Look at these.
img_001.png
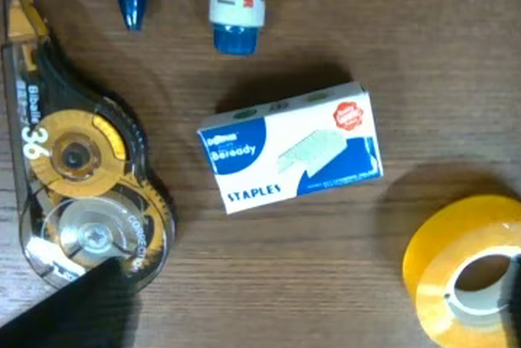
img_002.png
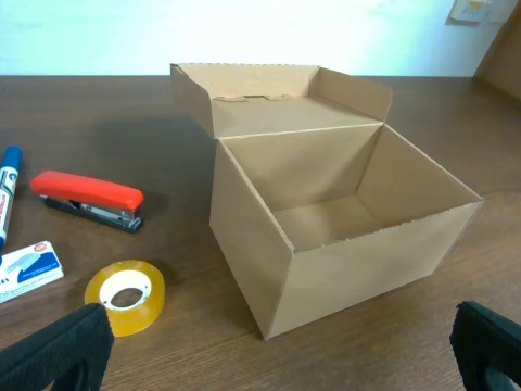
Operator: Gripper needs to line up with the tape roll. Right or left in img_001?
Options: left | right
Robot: right
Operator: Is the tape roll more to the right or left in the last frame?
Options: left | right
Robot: left
